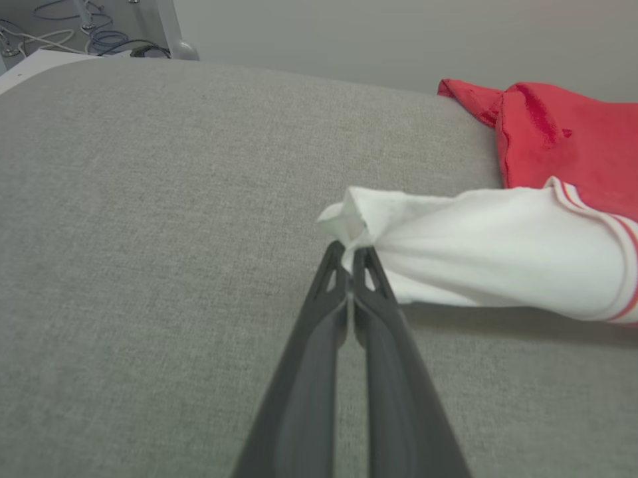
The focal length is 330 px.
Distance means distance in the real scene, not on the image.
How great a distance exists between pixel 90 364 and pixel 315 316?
0.117m

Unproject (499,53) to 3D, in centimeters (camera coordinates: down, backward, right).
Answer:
(-26.9, -43.8, 26.0)

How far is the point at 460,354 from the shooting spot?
0.144 meters

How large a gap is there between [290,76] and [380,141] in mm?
130

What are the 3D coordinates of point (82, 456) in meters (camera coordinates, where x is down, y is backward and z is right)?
(0.079, -0.120, -0.086)

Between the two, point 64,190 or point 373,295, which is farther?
point 64,190

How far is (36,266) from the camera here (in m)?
0.161

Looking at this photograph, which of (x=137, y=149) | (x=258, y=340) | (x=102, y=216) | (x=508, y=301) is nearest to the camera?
(x=508, y=301)

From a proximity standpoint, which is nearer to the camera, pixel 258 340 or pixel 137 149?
pixel 258 340

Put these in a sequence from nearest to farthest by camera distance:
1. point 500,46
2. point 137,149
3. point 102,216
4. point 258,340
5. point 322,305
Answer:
point 322,305 → point 258,340 → point 102,216 → point 137,149 → point 500,46

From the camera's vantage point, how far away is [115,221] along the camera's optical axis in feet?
0.583

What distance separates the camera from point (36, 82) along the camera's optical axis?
10.86 inches

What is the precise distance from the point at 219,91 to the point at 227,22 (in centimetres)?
32.4

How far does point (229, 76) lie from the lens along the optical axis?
282 mm

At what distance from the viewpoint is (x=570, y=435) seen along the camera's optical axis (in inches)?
5.02

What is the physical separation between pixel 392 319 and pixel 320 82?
0.903 feet

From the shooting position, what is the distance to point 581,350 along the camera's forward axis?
0.147 meters

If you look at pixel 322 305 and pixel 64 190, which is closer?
pixel 322 305

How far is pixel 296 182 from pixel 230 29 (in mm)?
442

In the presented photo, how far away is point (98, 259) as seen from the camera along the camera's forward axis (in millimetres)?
164

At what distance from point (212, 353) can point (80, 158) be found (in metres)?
0.160

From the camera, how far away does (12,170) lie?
201 millimetres

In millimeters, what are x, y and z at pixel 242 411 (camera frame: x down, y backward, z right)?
(67, -129, -30)
